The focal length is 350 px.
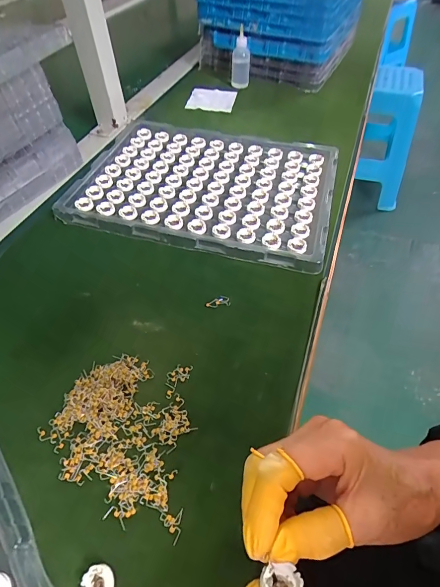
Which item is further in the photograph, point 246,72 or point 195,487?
point 246,72

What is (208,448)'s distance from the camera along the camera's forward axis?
28.9 centimetres

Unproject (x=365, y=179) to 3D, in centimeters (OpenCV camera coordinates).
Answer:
(60.0, -46.9, 145.7)

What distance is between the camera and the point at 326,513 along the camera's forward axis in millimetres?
196

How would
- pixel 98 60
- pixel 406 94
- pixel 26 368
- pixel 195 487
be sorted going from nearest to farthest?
pixel 195 487, pixel 26 368, pixel 98 60, pixel 406 94

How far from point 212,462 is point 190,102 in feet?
2.156

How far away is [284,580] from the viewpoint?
194mm

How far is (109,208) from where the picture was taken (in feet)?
1.529

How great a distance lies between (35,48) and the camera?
404 millimetres

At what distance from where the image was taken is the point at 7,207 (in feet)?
1.547

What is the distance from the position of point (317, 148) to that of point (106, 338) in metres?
0.418

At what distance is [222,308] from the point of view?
0.378 metres

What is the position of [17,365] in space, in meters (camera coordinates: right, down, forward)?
(-0.194, 0.069, 0.337)

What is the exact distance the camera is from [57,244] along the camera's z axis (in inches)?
17.42

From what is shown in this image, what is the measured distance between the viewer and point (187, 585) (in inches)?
9.30

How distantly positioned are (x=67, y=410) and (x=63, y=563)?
107 millimetres

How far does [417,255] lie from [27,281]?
4.741 feet

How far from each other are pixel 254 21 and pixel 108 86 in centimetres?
34.5

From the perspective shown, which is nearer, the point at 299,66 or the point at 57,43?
the point at 57,43

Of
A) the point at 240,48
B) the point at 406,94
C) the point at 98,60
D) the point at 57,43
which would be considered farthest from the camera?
the point at 406,94

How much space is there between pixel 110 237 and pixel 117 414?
9.13 inches

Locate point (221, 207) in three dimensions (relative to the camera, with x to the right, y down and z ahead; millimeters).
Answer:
(2, -114, 470)

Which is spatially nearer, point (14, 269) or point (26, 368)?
point (26, 368)
